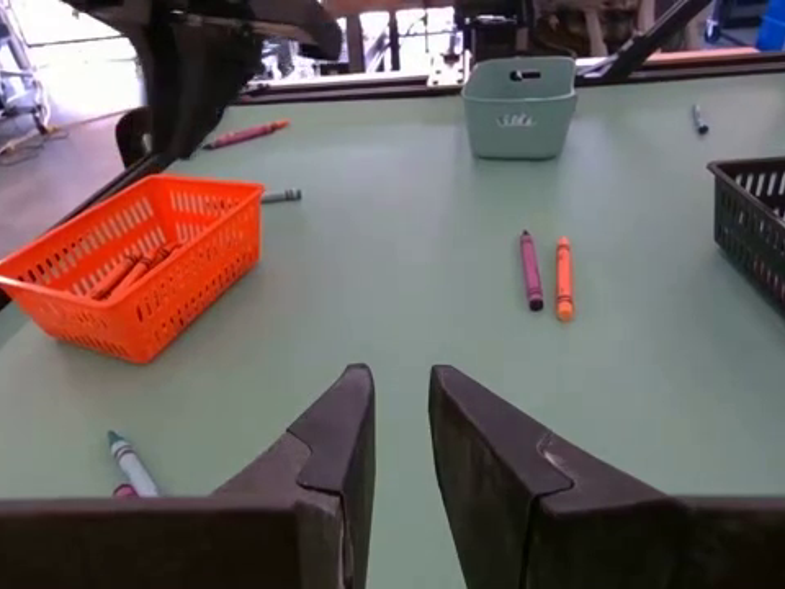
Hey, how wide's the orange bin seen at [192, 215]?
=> 0.173 m
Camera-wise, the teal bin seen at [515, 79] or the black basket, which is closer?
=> the black basket
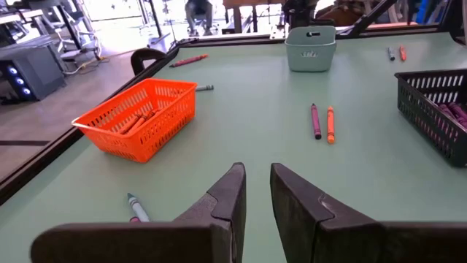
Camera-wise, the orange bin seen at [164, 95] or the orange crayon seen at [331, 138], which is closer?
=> the orange crayon
